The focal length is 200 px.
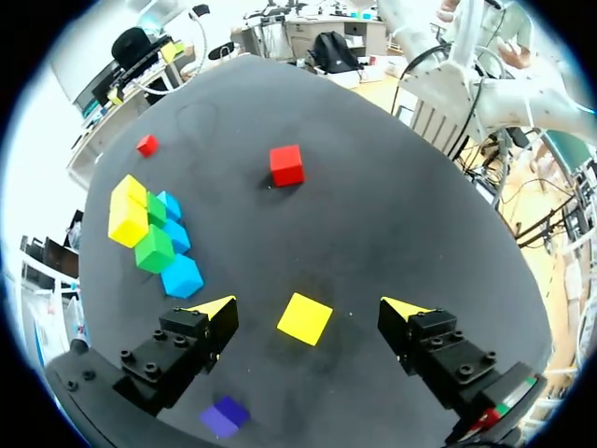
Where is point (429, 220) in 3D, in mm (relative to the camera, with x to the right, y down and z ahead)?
(131, -8, 181)

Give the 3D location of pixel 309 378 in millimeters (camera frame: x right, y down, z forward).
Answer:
(1, 130, 134)

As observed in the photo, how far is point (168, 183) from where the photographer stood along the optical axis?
238 millimetres

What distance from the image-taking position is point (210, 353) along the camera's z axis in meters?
0.07

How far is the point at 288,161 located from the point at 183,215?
0.15m

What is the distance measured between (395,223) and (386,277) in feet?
0.18

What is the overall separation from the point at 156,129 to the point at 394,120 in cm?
51.0

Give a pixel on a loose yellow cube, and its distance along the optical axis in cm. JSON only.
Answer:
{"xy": [305, 318], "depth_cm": 13.0}

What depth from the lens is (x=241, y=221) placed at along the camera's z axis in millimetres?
199

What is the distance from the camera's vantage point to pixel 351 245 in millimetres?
179

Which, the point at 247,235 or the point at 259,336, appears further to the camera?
the point at 247,235

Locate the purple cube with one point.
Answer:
(225, 416)

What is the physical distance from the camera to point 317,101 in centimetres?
27.8

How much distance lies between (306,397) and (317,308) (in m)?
0.09

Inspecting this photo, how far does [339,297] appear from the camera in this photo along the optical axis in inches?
6.36

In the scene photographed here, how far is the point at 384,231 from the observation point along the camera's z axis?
182 millimetres

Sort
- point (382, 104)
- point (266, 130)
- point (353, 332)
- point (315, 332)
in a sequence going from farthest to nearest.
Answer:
1. point (382, 104)
2. point (266, 130)
3. point (353, 332)
4. point (315, 332)

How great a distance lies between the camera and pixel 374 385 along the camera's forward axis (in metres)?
0.12

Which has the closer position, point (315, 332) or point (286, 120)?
point (315, 332)
